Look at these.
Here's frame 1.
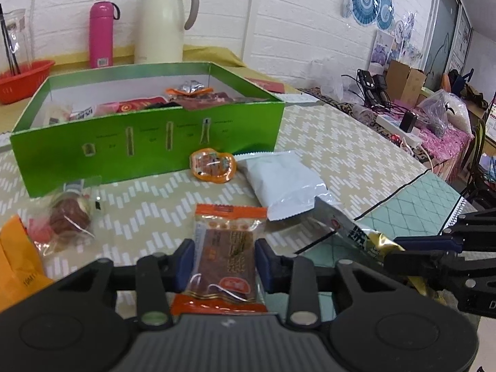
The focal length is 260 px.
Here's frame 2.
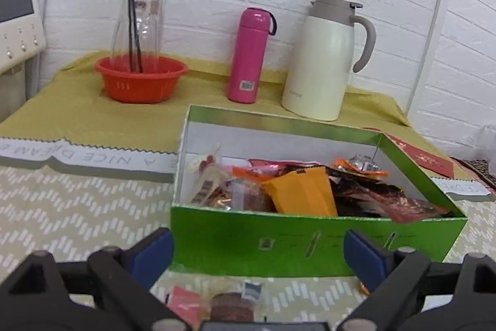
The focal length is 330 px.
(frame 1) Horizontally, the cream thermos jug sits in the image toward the left.
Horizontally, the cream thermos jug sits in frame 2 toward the right.
